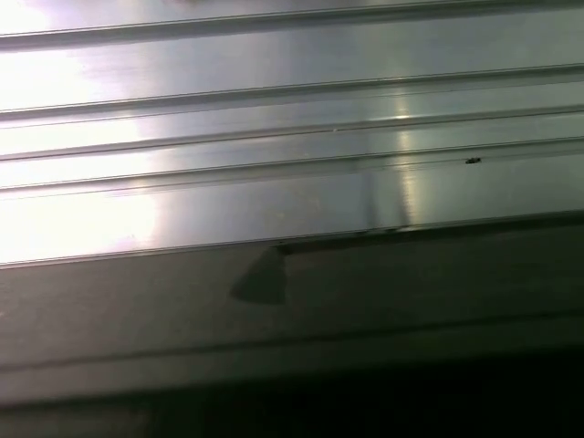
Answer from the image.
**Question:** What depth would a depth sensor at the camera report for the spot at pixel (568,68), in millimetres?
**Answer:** 199 mm

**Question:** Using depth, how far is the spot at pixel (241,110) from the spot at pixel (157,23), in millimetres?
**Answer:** 63 mm

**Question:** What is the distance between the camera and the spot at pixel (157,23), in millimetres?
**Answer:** 191 mm

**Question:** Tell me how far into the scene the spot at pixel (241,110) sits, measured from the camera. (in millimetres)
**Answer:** 197 mm

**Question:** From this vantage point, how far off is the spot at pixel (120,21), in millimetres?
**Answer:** 190 mm

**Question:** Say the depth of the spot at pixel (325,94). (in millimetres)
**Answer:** 198 mm

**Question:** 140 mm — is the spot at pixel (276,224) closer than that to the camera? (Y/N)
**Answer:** N

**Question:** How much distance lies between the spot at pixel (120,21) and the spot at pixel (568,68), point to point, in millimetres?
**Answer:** 245 mm

